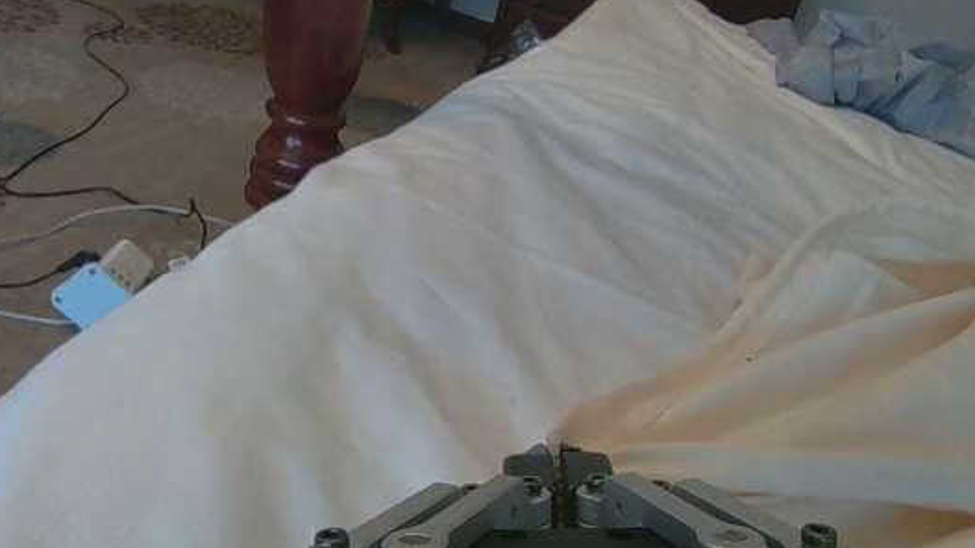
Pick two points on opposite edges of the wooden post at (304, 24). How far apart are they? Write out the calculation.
Physical size: about 9.1 cm
Endpoints: (264, 20), (366, 30)
Size in the image = sqrt((366 - 264)^2 + (30 - 20)^2) = 102 px
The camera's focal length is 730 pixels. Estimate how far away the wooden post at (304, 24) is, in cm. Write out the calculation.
Distance = focal length * physical size / size in the image = 730 * 9.1 / 102 = 65.1 cm
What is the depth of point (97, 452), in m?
0.20
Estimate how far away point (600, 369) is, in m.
0.32
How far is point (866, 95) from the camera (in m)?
1.02
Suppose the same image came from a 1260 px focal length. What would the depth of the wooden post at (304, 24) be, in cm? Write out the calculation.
Distance = focal length * physical size / size in the image = 1260 * 9.1 / 102 = 112.4 cm
